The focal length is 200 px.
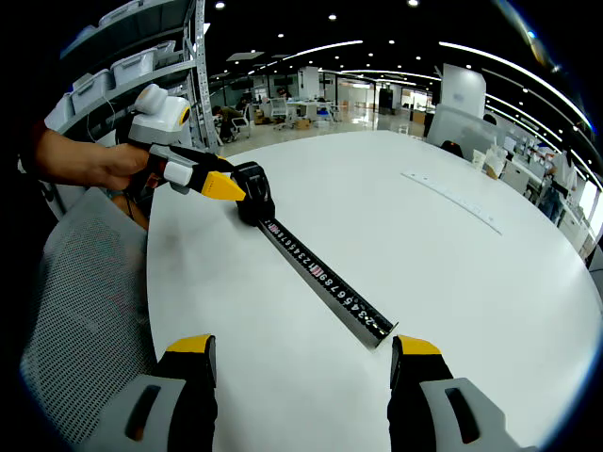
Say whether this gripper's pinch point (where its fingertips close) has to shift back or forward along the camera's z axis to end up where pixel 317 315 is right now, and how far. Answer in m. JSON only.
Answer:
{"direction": "forward", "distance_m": 0.062}

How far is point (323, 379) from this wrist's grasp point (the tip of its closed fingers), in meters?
0.061

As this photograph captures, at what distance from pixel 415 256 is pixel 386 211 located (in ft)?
0.351

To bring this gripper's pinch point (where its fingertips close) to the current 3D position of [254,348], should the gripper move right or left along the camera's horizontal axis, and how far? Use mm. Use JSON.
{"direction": "left", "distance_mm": 49}

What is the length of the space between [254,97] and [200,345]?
604.1cm

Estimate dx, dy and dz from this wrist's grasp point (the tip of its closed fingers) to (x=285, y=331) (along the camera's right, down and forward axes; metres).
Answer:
(-0.021, 0.026, 0.049)

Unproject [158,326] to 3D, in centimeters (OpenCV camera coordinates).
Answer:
(-16.7, 10.1, 17.0)

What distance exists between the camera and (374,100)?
4.302 metres

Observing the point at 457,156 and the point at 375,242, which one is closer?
the point at 375,242

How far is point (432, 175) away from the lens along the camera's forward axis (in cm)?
45.2

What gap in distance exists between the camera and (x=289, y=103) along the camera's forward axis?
3.999 meters

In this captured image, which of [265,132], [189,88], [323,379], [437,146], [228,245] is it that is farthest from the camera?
[265,132]

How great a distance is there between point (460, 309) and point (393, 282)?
0.096m

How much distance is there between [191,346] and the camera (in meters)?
0.079

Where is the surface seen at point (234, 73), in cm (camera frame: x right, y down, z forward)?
(-193.3, -460.3, 387.0)

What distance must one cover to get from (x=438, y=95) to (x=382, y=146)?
17.312 ft

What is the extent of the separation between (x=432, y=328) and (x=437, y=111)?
4.018ft

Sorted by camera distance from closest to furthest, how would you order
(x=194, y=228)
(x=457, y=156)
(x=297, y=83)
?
(x=194, y=228) → (x=457, y=156) → (x=297, y=83)

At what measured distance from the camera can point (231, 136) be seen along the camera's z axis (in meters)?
3.594

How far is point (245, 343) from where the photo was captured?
0.165 metres

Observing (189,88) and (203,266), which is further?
(189,88)

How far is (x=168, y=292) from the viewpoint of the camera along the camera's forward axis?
0.207 meters

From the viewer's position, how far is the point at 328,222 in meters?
0.296

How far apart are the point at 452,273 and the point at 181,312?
1.128 feet

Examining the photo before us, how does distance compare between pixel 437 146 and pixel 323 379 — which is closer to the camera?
pixel 323 379

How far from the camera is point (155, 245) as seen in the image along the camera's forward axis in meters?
0.279

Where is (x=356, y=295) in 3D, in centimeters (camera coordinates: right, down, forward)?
(5.3, 5.6, 19.0)
